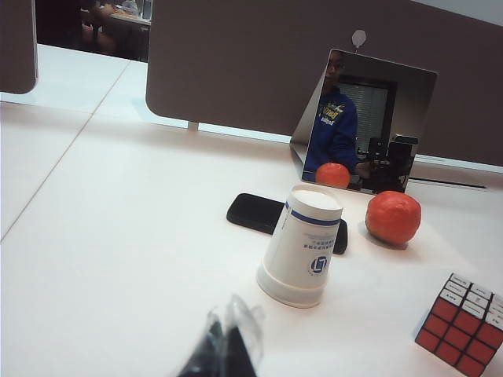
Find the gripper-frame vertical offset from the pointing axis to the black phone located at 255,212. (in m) down: 0.181 meters
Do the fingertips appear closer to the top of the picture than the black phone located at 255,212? no
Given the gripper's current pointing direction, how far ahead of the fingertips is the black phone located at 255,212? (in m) 0.342 meters
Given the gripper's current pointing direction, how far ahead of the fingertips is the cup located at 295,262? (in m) 0.195 meters
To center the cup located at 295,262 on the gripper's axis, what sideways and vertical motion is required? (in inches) right: 1.7 inches; down: 5.6 inches
